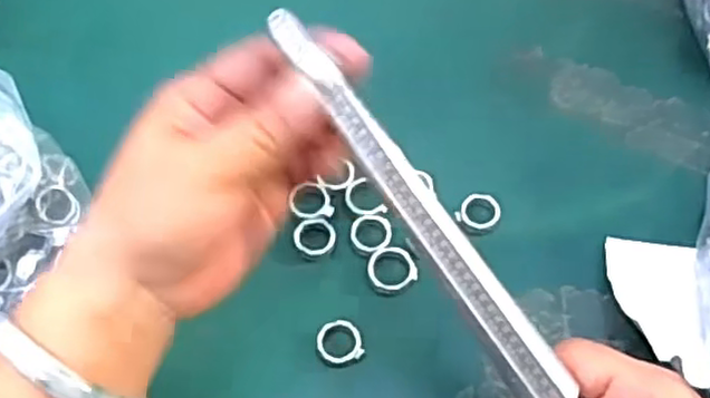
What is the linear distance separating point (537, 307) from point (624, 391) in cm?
8.9

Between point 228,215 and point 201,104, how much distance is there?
4.3 centimetres

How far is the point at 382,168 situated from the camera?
0.904 ft

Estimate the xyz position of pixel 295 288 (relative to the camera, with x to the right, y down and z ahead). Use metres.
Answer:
(-0.030, 0.045, 0.379)

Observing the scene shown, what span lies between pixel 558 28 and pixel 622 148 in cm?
8.9

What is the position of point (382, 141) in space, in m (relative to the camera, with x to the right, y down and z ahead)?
(0.010, -0.021, 0.275)

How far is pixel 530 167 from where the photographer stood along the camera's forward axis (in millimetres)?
415

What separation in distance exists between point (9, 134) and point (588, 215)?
28.8 centimetres

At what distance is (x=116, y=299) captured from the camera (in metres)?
0.265

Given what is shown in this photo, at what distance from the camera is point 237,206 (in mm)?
271

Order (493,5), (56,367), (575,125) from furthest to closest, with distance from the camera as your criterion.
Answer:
1. (493,5)
2. (575,125)
3. (56,367)

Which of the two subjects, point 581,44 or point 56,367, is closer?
point 56,367

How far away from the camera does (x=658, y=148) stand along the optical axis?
1.355 feet

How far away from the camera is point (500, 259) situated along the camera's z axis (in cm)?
39.1

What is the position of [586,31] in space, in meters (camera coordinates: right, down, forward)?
(0.139, -0.100, 0.454)

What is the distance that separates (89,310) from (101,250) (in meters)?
0.021

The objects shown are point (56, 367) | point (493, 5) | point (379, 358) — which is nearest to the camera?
point (56, 367)

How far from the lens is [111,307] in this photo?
0.265 metres

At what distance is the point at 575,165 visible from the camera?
411 millimetres

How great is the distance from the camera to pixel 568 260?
1.263ft

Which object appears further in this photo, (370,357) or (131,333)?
(370,357)

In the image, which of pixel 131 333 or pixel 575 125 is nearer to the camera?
pixel 131 333

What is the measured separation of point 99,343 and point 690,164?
0.313 m
